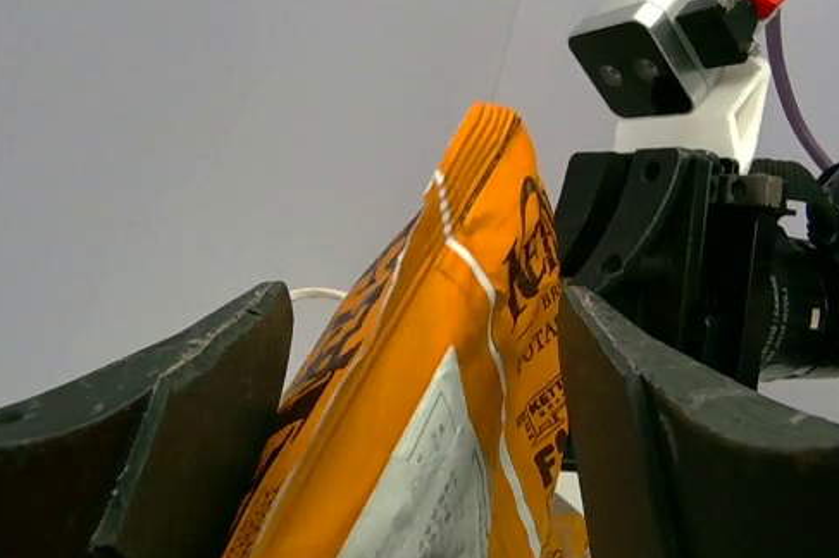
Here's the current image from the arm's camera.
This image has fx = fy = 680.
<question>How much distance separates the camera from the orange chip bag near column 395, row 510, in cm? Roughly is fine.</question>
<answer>about 10 cm</answer>
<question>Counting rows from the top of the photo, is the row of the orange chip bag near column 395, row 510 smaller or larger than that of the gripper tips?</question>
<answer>larger</answer>
